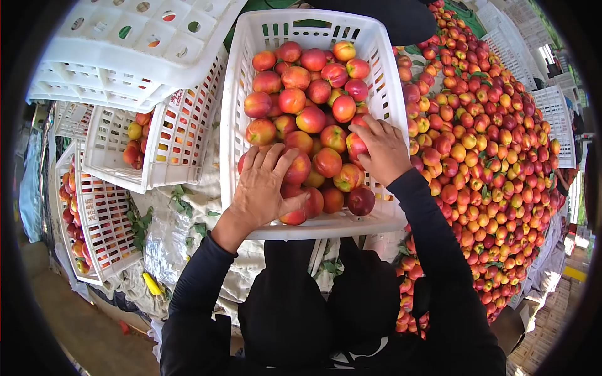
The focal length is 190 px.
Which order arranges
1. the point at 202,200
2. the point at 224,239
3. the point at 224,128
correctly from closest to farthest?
the point at 224,239 → the point at 224,128 → the point at 202,200

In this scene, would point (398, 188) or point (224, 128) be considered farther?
point (224, 128)

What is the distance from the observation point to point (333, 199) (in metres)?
0.435

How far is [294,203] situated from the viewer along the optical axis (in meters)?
0.311

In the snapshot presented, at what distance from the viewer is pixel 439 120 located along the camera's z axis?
60.7 cm

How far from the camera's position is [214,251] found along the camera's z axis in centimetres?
25.4

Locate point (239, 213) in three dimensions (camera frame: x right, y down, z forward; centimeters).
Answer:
(-10.2, 4.2, 28.0)

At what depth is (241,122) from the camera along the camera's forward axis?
381 mm

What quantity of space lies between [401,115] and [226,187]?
359 mm

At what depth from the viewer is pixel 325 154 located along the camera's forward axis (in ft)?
1.284

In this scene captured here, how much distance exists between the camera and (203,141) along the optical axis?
57.0 centimetres

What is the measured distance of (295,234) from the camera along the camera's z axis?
0.322 metres

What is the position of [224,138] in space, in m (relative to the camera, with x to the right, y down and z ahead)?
(-0.143, -0.083, 0.305)

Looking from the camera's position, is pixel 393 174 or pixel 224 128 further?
pixel 224 128

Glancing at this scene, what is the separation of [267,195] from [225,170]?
3.52 inches

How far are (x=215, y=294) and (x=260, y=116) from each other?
0.367 m

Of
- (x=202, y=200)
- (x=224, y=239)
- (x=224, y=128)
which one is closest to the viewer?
(x=224, y=239)

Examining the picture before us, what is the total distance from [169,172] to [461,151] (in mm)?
980

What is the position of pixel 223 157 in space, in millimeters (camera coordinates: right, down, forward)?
(-144, -49, 308)

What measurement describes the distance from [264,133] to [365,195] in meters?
0.258

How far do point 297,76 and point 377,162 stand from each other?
0.888ft

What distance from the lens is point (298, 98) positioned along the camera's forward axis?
0.382 m
